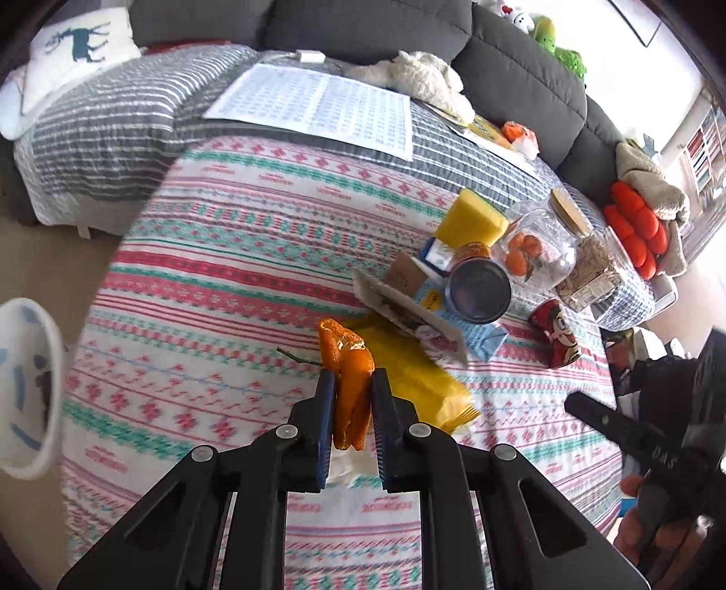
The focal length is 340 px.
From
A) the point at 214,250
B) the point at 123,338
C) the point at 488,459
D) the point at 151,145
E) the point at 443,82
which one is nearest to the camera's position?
the point at 488,459

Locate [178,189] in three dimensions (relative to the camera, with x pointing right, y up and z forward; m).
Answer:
(-0.196, 0.131, 0.246)

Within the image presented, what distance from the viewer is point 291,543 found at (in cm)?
13.9

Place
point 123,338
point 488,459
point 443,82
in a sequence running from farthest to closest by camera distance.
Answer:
point 443,82, point 123,338, point 488,459

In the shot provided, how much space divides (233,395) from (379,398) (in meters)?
0.136

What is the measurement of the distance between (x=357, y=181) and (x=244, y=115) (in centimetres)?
18.5

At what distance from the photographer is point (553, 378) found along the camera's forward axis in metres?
0.294

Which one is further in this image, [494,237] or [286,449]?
[494,237]

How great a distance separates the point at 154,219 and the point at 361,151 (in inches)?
10.68

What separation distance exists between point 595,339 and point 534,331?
9.83 inches

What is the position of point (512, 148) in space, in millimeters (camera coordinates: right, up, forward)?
(433, 436, 593)

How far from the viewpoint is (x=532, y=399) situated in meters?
0.263

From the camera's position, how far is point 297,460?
63 mm

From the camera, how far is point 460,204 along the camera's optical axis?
26.1 centimetres

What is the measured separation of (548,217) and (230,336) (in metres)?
0.388

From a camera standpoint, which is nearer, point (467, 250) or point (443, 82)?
point (467, 250)

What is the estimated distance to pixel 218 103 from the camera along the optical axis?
0.937 ft

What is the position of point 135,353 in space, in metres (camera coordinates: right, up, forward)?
(-0.168, -0.035, 0.165)

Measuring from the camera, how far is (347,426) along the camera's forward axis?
0.323 ft

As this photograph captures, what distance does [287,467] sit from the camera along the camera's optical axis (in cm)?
6.1

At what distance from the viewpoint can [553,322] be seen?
281mm

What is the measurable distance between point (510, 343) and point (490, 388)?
0.235 feet

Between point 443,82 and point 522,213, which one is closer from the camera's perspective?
point 522,213
